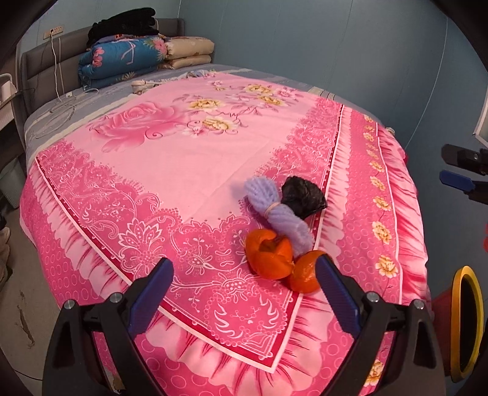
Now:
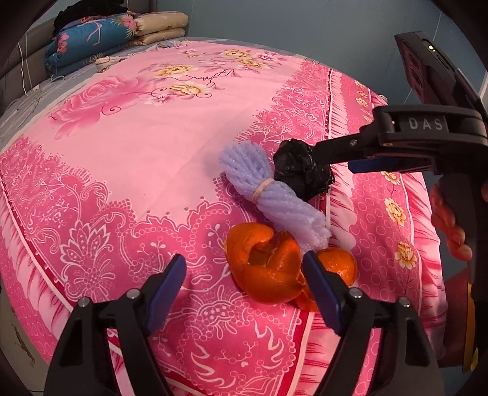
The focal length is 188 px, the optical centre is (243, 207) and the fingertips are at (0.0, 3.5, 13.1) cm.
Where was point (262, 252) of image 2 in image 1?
[268, 247]
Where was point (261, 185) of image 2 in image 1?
[271, 206]
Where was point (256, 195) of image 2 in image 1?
[267, 212]
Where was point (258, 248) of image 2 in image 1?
[265, 244]
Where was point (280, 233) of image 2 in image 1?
[280, 236]
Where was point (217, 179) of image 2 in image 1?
[241, 201]
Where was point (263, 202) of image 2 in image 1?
[271, 216]
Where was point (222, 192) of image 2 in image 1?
[244, 210]
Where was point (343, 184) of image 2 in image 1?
[336, 209]
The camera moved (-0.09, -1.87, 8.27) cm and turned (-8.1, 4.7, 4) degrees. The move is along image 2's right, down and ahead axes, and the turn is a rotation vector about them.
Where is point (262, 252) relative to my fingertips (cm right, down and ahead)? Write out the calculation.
Same point in image 1: (268, 247)
Lens distortion: small
With the camera's turn undone = (268, 247) rotated by (8.1, -4.7, -4) degrees = (254, 218)
Shift in y = 218 − 252 = -34 px
Pixels from centre = 218 − 207 = 11 px
Depth = (focal length × move down − pixels from centre × move ahead) ÷ shift = (188 × (-1.87) − 11 × 8.27) ÷ (-34) = (-351.56 − 90.97) ÷ (-34) = -442.53 ÷ (-34) = 13.0 cm
Right of the camera = (x − centre x) × depth ÷ focal length = (262 − 243) × 13.0 ÷ 188 = 1.3 cm
Down from the camera = (y − centre y) × depth ÷ focal length = (252 − 207) × 13.0 ÷ 188 = 3.1 cm
Offset = (right, down, depth) − fingertips = (1.3, 3.1, 13.0) − (0.0, 3.5, 13.1) = (1.3, -0.4, -0.1) cm
Between the fingers? yes
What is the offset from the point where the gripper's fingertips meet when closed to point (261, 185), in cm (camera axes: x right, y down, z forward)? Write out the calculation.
Same point in image 1: (271, 206)
Lens distortion: small
With the camera's turn undone = (271, 206) rotated by (8.1, -4.7, -4) degrees = (255, 178)
Shift in y = 178 − 185 = -7 px, too small to triangulate
Estimated depth ≈ 15.4 cm
Right of the camera = (x − centre x) × depth ÷ focal length = (261 − 243) × 15.4 ÷ 188 = 1.5 cm
Down from the camera = (y − centre y) × depth ÷ focal length = (185 − 207) × 15.4 ÷ 188 = -1.8 cm
Offset = (right, down, depth) − fingertips = (1.5, -1.8, 15.4) − (0.0, 3.5, 13.1) = (1.5, -5.3, 2.3) cm
Between the fingers? no
